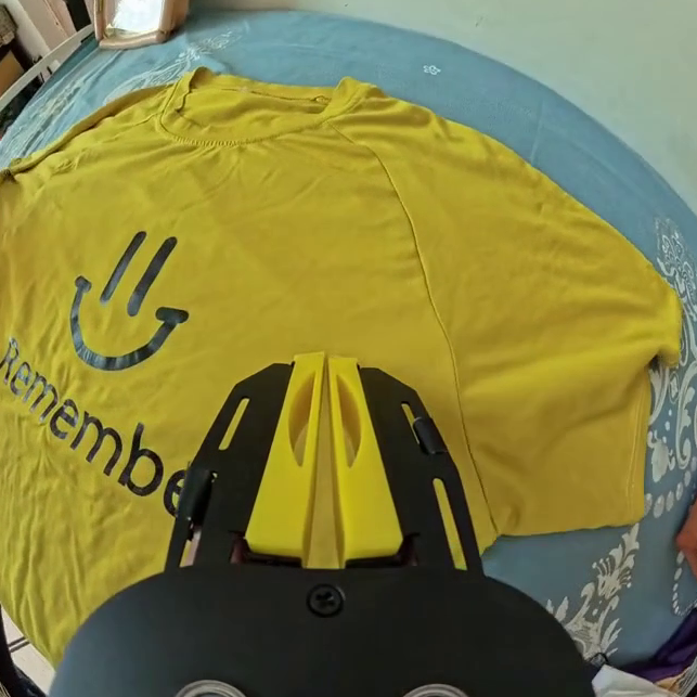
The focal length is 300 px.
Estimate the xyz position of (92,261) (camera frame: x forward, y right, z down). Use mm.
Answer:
(233, -255, -92)

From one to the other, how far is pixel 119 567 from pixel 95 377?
163 mm

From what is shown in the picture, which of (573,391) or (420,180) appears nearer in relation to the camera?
(573,391)

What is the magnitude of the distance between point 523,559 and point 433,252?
0.807 feet

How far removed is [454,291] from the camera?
21.9cm

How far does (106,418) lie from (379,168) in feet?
1.037

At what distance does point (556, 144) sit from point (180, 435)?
492 mm

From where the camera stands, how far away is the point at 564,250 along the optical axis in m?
0.235

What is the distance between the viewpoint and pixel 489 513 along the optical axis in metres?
0.181

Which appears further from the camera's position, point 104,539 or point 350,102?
point 350,102

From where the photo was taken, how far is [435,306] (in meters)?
0.216

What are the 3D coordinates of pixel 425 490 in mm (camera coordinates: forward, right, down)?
(69, 20, 35)

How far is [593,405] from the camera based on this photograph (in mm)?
198

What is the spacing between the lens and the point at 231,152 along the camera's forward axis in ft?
0.852

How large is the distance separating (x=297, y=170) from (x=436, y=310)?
0.176 metres

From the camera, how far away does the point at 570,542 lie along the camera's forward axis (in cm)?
17.5

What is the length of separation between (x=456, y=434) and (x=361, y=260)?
0.142 metres

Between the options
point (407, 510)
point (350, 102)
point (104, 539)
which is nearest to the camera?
point (407, 510)

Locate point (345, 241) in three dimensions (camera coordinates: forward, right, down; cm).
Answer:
(23.0, -0.2, -8.4)

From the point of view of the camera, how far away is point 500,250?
9.02 inches

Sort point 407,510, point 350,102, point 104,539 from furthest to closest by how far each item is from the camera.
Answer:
point 350,102, point 104,539, point 407,510

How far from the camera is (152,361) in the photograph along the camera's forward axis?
0.208m
